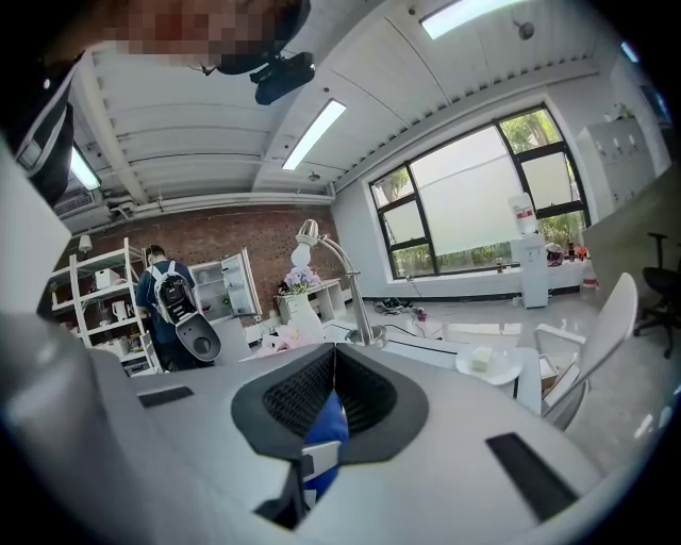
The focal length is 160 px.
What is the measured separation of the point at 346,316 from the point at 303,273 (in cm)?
259.7

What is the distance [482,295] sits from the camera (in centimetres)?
186.2

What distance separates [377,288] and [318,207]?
2357 millimetres

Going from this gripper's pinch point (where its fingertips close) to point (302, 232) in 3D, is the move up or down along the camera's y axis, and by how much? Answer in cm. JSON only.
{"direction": "up", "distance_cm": 14.0}

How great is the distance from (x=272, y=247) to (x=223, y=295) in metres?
1.270

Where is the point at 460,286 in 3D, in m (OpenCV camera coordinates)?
(1.860, 0.304, 2.109)

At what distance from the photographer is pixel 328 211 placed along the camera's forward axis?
3.901 meters

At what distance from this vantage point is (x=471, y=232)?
2072 millimetres

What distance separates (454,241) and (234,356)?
3.768 meters

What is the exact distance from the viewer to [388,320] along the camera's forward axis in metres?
2.305

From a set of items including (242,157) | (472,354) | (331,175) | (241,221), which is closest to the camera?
(472,354)

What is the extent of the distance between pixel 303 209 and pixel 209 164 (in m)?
2.081

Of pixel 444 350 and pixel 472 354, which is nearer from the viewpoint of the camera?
pixel 472 354

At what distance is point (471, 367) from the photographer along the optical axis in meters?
0.245

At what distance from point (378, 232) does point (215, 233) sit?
303.7 centimetres

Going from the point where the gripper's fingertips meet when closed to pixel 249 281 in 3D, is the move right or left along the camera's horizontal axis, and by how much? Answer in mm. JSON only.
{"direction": "left", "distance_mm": 1039}

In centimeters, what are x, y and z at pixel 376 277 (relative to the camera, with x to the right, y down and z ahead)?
(79.8, 21.8, 335.7)

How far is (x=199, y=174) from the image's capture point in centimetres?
180.0

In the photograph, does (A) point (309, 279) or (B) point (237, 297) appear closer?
(A) point (309, 279)

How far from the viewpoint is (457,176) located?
6.648 ft

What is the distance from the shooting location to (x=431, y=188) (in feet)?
7.847

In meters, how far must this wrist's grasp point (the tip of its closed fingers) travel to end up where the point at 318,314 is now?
3.418

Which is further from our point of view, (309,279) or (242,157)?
(242,157)

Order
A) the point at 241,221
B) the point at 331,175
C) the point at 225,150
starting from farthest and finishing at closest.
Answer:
the point at 331,175 > the point at 241,221 > the point at 225,150

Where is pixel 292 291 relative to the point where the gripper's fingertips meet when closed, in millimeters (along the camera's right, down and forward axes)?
(-173, 40, 497)

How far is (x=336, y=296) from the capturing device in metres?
3.152

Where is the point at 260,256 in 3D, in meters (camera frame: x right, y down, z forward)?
(-1.450, -0.204, 2.798)
